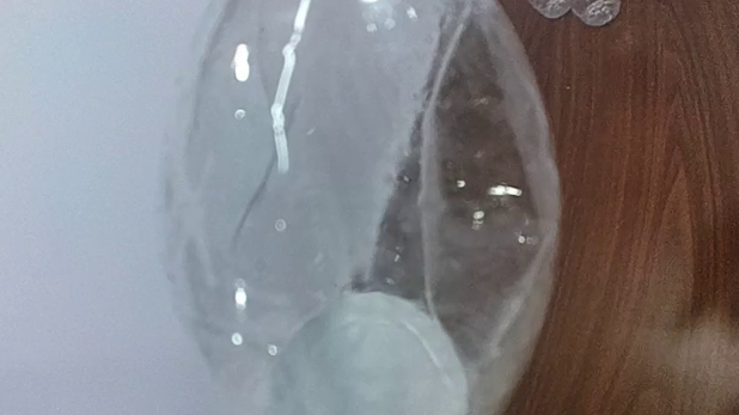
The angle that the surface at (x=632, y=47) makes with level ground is 0 deg.
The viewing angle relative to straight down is 62 deg.
